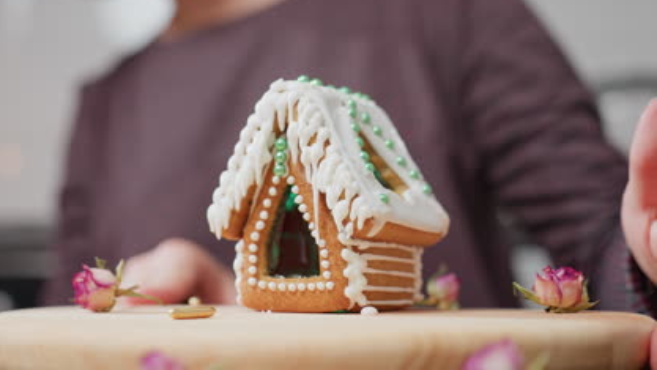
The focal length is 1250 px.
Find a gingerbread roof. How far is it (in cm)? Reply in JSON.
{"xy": [330, 161], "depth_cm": 55.6}
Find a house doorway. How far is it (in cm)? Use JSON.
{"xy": [292, 243], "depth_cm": 59.4}
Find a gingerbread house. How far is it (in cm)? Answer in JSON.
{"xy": [325, 205], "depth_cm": 56.6}
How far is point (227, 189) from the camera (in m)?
0.59
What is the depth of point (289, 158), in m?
0.58
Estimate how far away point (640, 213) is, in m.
0.55
